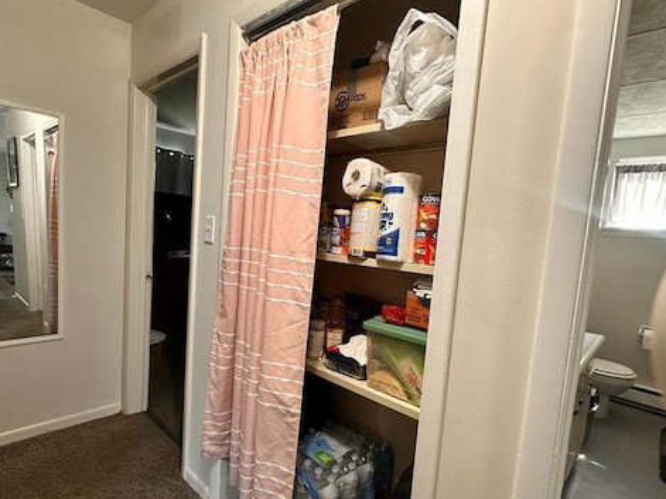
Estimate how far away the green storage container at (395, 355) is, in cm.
101.2
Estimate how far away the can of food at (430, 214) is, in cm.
97.3
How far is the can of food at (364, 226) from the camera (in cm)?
105.1
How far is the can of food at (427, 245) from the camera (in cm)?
96.6
